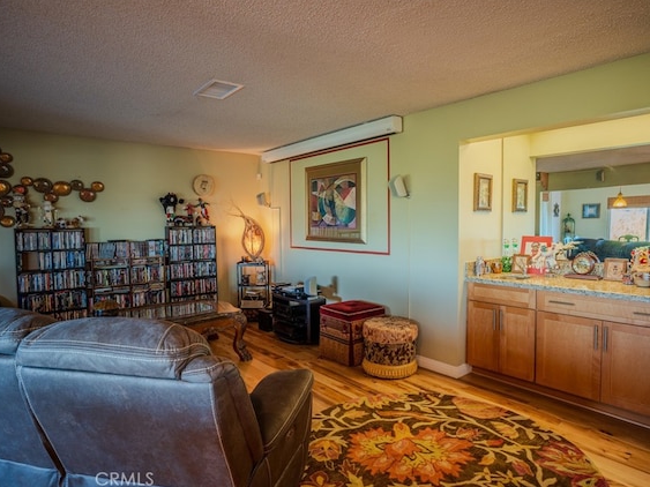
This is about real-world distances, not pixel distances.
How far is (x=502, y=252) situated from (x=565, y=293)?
100cm

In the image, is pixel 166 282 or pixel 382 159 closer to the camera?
pixel 382 159

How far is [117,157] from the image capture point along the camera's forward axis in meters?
4.83

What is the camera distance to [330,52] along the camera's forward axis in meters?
2.33

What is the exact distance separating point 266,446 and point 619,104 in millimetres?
2814

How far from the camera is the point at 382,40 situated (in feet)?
7.14

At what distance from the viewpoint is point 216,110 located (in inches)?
139

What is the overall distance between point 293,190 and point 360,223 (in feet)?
4.56

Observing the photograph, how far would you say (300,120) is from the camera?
3.93m

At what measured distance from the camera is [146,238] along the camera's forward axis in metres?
5.04

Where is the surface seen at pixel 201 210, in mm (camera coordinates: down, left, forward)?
(-438, 1639, 5349)

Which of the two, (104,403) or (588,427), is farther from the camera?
(588,427)

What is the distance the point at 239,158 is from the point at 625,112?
4.56 m

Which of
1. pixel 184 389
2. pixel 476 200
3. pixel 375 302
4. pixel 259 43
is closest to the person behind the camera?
pixel 184 389

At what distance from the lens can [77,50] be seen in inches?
90.7

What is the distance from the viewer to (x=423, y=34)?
6.86ft

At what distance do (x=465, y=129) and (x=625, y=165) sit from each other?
1.39m

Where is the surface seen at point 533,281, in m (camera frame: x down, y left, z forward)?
(0.30, -1.67, 3.13)

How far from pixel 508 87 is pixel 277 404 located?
8.93ft

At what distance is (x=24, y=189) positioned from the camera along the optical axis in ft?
14.0

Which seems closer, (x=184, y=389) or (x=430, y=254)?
(x=184, y=389)

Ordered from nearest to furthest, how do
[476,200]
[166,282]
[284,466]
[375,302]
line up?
[284,466]
[476,200]
[375,302]
[166,282]

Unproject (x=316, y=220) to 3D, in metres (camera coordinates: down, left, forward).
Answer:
(-0.28, 0.10, 4.92)
